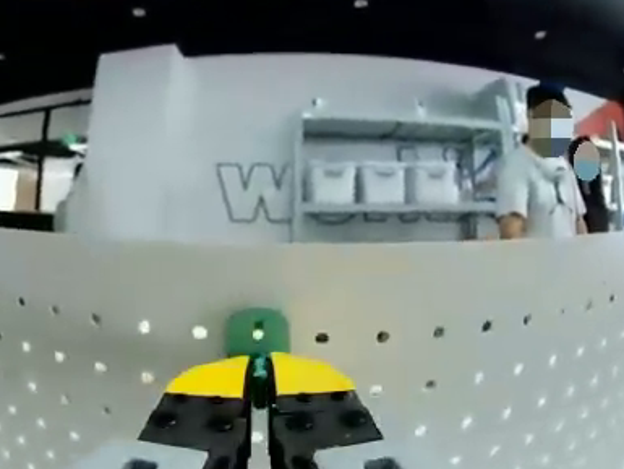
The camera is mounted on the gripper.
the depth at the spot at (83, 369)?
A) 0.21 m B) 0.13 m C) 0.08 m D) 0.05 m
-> B)
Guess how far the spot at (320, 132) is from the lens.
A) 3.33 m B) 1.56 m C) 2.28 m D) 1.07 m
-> C)
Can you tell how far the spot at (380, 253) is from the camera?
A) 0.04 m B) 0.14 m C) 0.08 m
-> B)
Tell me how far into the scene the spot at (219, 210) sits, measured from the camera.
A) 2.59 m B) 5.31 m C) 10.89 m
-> A)
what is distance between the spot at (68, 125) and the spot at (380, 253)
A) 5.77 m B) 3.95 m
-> B)
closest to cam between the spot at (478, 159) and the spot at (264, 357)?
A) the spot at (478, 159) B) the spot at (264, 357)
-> B)
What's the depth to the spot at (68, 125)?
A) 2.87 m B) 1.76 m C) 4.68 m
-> A)
